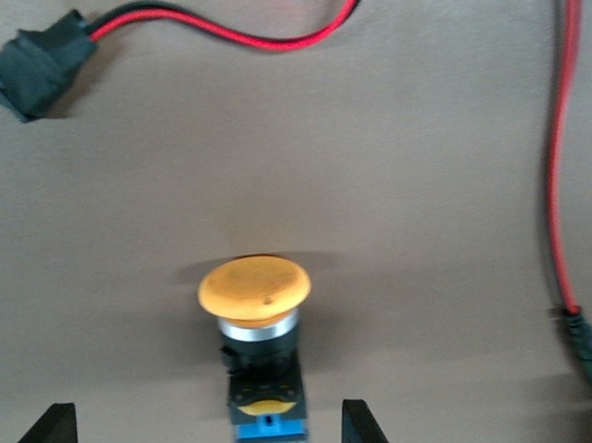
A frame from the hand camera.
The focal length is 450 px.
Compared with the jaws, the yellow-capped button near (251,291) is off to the right.
